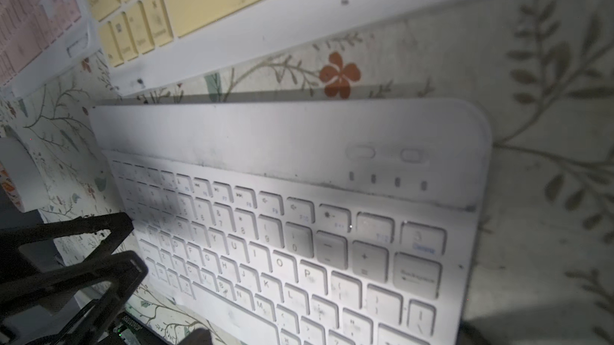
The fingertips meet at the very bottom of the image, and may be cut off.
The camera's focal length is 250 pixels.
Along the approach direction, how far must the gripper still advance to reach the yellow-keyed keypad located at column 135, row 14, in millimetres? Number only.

81

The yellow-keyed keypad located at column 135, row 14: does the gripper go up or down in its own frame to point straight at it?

up

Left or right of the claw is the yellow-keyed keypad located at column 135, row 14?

left

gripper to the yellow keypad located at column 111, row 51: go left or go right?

left

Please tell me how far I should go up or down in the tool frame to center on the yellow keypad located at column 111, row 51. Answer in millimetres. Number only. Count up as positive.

95

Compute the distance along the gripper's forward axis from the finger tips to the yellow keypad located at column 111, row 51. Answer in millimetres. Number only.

98

